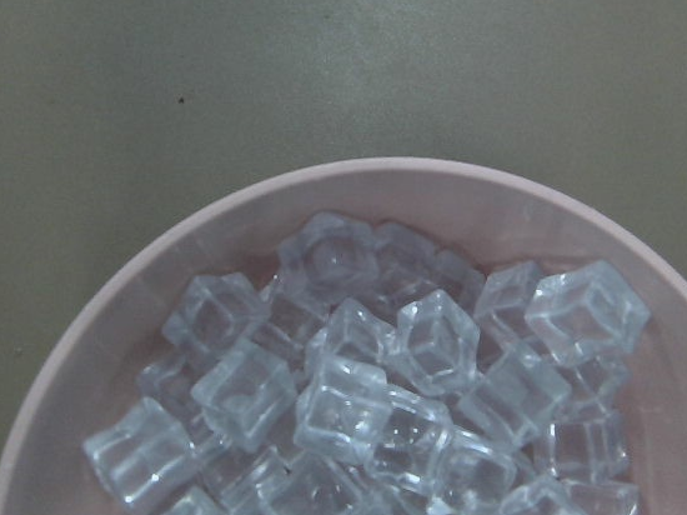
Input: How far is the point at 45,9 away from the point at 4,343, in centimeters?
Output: 14.3 cm.
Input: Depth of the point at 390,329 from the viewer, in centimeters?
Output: 18.7 cm.
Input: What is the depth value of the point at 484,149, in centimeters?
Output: 25.3 cm.
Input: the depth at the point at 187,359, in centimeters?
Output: 18.2 cm.
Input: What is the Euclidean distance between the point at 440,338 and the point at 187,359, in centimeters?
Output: 8.0 cm.
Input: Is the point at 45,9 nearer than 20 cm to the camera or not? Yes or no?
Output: No.
